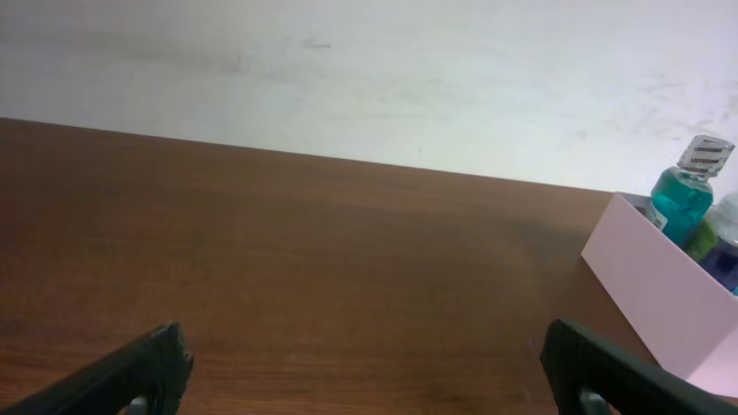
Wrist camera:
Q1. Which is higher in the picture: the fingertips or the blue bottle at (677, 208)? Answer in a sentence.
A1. The blue bottle at (677, 208) is higher in the picture.

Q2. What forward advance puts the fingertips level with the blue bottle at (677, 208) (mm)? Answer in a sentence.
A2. The forward distance from the fingertips along the approach axis to the blue bottle at (677, 208) is 264 mm.

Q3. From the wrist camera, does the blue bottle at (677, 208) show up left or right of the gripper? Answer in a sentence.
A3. To reach the blue bottle at (677, 208), the hand has to go right.

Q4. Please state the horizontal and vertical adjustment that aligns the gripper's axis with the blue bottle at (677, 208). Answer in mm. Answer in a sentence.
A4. Aligning the claw with the blue bottle at (677, 208) in the gripper's own frame takes 308 mm right and 91 mm down.

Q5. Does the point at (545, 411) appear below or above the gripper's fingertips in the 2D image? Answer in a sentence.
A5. The point at (545, 411) appears below the gripper's fingertips in the 2D image.

